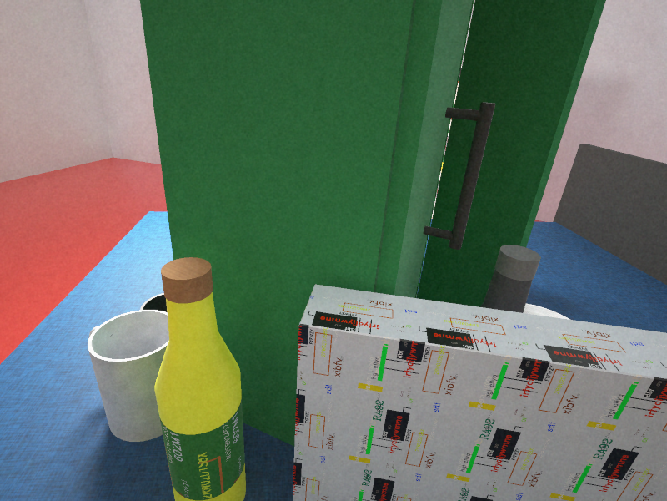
- Depth of the bottle at column 199, row 392 from the viewer? Tell me briefly.
- Depth: 9.8 inches.
- how much behind the mug at column 130, row 375 is the spot at column 443, row 282
Tell me briefly.
- By about 6.5 inches.
- How far apart, point to point, are the bottle at column 199, row 392 and the mug at column 130, row 375? Tell me briefly.
- Looks like 5.2 inches.
- distance from camera to the spot at column 64, row 441? Tell me briefly.
- About 14.6 inches.
- Next, the distance between the spot at column 74, row 461 and the spot at column 476, row 494. Answer in a sentence.
- It comes to 14.2 inches.
